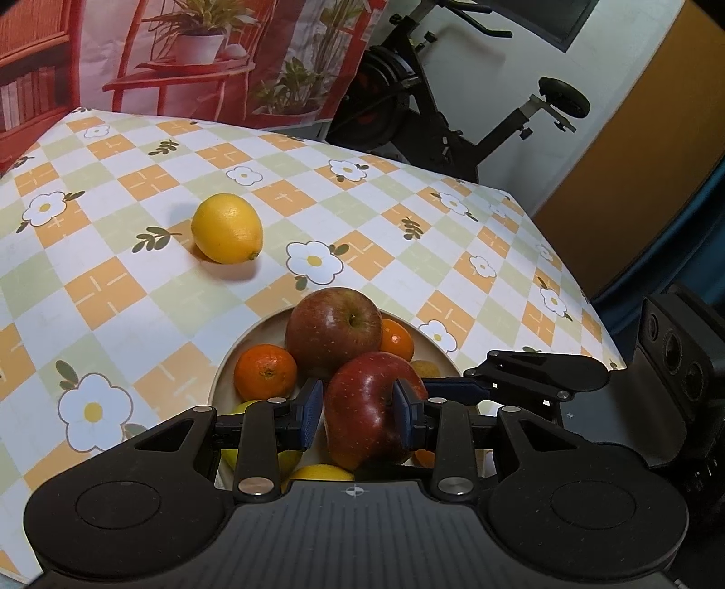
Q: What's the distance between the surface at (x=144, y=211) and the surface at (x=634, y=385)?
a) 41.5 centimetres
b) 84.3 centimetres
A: a
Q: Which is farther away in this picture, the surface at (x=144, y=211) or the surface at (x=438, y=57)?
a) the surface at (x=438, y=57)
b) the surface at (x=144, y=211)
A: a
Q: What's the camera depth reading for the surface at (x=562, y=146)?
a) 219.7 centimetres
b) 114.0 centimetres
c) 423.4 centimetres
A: b
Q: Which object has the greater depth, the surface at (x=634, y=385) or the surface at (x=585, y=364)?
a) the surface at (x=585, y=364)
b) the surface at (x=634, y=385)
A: a
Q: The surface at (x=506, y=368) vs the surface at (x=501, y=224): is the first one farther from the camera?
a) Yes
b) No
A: b
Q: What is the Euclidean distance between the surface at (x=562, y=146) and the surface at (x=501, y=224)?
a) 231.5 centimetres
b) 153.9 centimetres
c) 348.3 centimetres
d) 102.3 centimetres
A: d
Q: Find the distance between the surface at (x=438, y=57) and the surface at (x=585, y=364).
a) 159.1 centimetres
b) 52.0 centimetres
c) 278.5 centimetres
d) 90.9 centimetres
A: a
